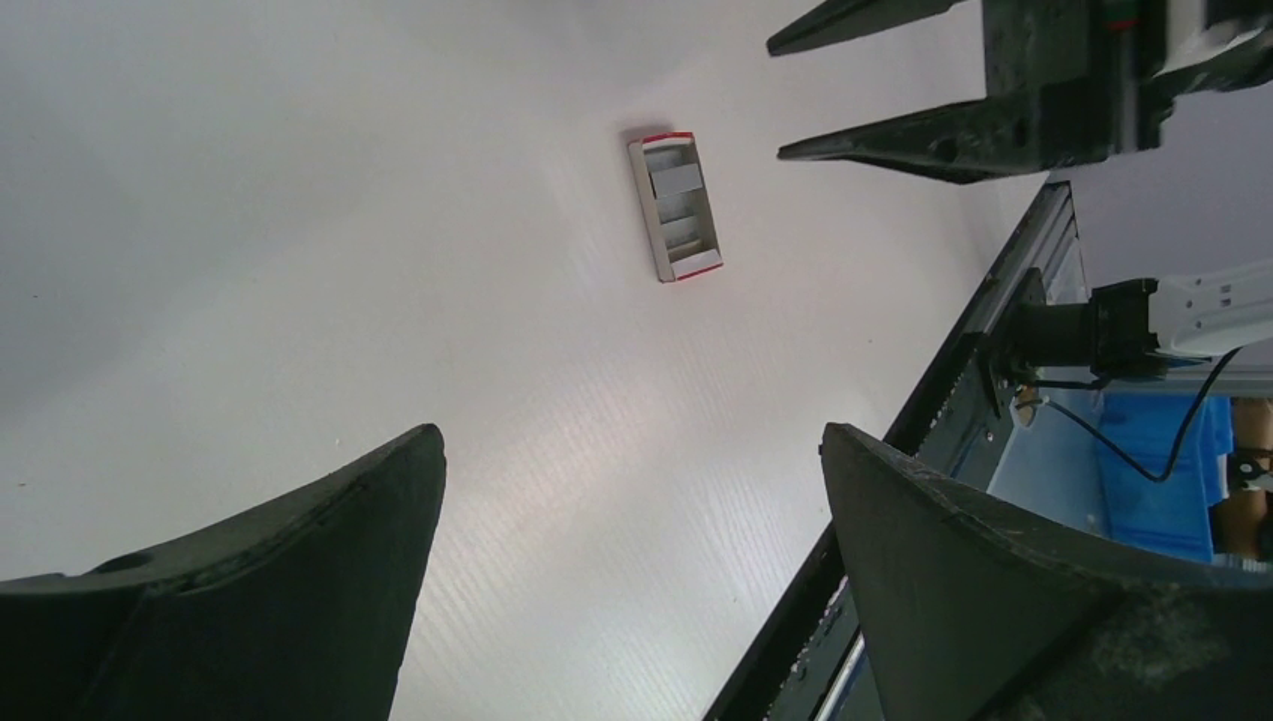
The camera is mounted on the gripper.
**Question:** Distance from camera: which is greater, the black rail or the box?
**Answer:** black rail

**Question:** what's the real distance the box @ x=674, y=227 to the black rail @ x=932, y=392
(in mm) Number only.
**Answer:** 331

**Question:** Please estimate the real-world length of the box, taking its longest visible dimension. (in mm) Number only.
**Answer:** 69

